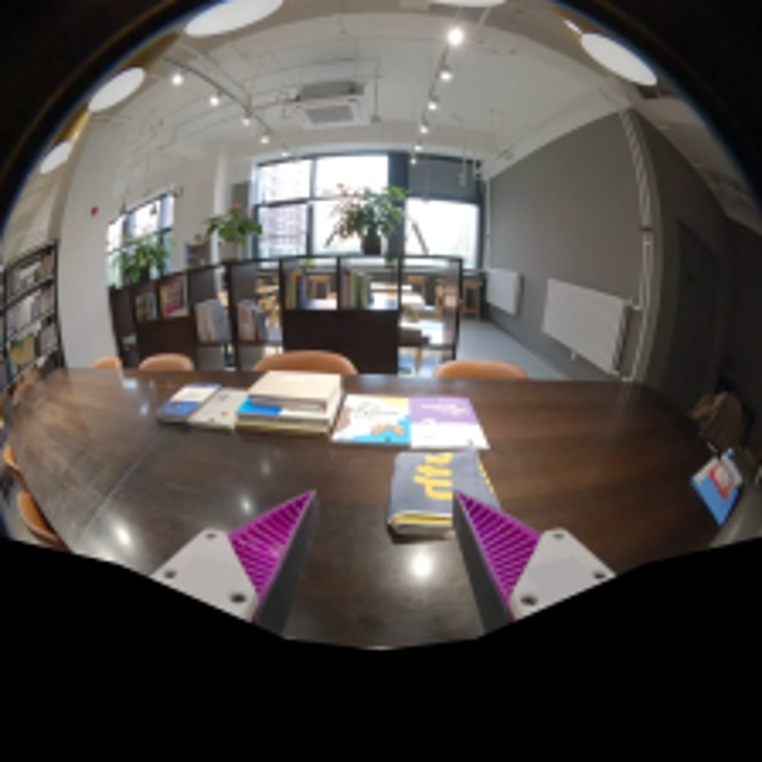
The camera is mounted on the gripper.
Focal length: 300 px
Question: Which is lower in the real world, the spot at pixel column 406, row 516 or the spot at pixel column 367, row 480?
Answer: The spot at pixel column 367, row 480

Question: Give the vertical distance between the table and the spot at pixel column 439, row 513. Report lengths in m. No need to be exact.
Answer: 0.03 m

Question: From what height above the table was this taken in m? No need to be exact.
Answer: 0.42 m

